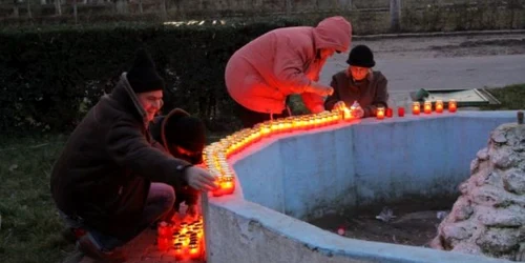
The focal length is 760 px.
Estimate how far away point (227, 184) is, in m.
4.367
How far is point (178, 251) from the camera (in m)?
5.062
